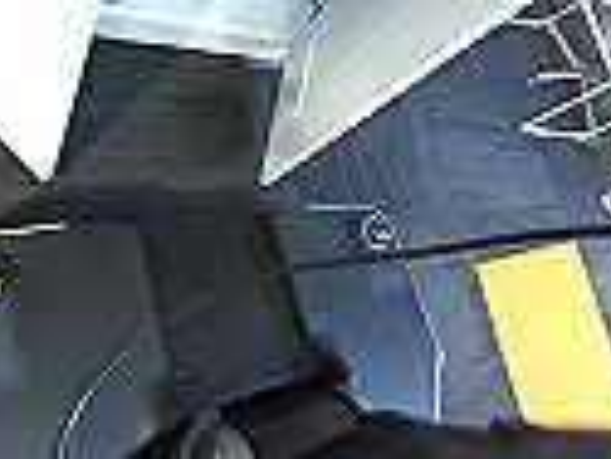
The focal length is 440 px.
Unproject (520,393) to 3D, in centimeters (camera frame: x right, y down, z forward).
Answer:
(60.3, 46.3, 127.3)

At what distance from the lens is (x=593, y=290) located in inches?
65.09

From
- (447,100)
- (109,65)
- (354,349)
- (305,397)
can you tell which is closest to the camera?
(305,397)

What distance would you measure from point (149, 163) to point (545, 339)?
127.2 centimetres

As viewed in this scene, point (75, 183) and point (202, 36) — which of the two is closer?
point (75, 183)

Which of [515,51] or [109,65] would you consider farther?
[515,51]

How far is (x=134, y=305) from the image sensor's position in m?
0.466

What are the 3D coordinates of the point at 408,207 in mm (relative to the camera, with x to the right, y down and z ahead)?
(277, -59, 1226)

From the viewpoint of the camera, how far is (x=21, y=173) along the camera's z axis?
0.681 metres

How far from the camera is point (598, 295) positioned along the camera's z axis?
1659 mm

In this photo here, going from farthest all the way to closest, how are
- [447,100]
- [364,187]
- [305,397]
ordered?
[447,100]
[364,187]
[305,397]

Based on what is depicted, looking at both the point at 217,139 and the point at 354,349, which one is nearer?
the point at 354,349

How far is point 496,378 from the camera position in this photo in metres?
1.249

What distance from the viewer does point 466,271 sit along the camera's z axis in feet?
4.274

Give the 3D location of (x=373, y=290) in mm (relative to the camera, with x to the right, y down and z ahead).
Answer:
(103, 94, 676)

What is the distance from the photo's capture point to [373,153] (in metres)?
1.207

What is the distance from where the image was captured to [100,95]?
2.629ft

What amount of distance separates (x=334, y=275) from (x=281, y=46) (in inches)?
25.54

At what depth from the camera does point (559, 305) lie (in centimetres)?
150.1

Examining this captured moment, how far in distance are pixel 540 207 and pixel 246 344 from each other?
141.8cm

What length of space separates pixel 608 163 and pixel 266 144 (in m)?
1.788

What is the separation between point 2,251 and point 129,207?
1.205ft

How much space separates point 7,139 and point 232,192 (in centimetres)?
42.0
